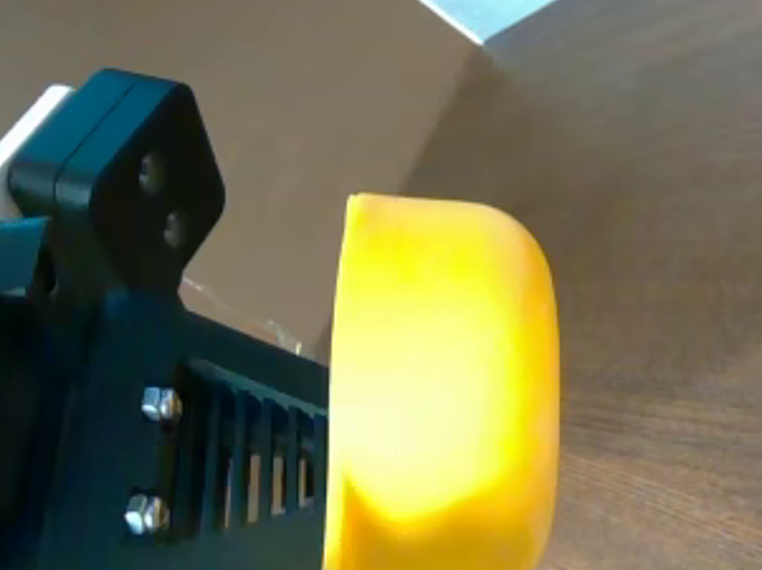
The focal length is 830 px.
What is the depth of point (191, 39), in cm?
85.4
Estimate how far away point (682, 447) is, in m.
0.363
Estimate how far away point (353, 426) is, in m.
0.101
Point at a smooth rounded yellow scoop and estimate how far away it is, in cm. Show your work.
Pixel: (444, 345)
Endpoints: (329, 491), (553, 507)
Size in pixels = sqrt((553 - 329)**2 + (507 - 491)**2) = 225 px
True size ~ 2.9 cm
Depth = focal length * true size / size in pixels = 830 * 2.9 / 225 = 10.7 cm
